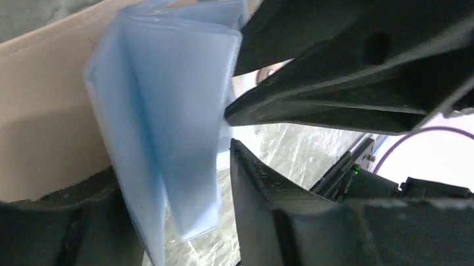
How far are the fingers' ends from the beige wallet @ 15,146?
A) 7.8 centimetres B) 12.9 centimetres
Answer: A
